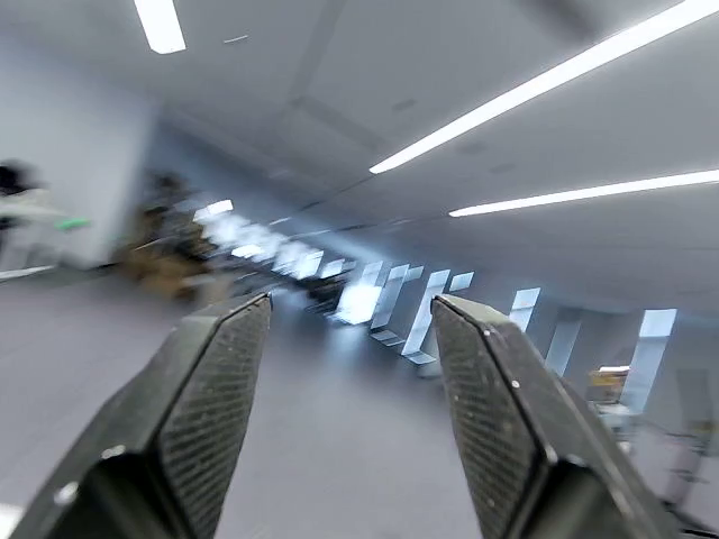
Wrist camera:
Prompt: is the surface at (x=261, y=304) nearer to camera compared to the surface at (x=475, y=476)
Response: No.

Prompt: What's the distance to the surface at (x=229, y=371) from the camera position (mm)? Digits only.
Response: 72

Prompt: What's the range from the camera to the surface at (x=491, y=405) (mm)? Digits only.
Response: 63

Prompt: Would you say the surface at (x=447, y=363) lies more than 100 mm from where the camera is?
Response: No.

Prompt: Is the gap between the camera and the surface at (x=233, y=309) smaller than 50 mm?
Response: No.

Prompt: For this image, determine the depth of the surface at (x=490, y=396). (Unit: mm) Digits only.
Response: 63

